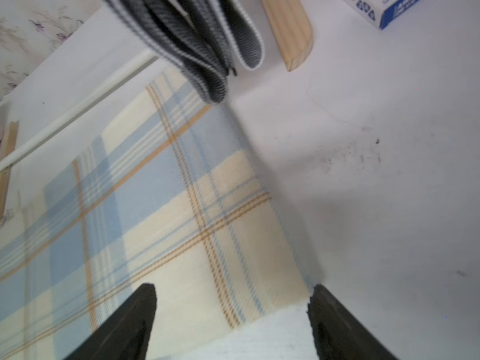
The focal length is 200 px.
Tell me the sideways offset of the cream-and-blue plaid fringed scarf relative to the end effector. Left by 69 millimeters.
In the eye-in-hand camera, how far vertically is the small box seen at 379,11 from the gripper's approach line? Up by 126 millimeters.
how far forward along the approach axis is the small box seen at 379,11 relative to the finger tips 130 millimeters.
Left/right offset of the small box seen at 379,11 with respect to the end effector? Right by 114 millimeters.
Report the distance the cream-and-blue plaid fringed scarf lies ahead of the fingertips along the gripper's heading. 101 millimeters.
